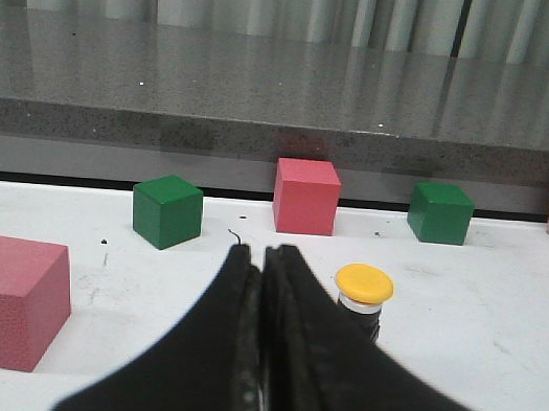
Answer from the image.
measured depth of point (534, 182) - 605 mm.
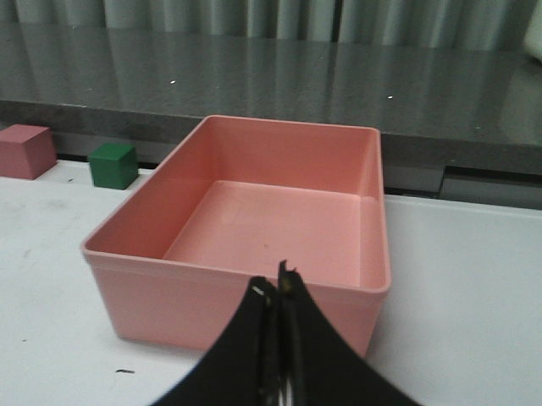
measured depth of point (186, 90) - 717 mm.
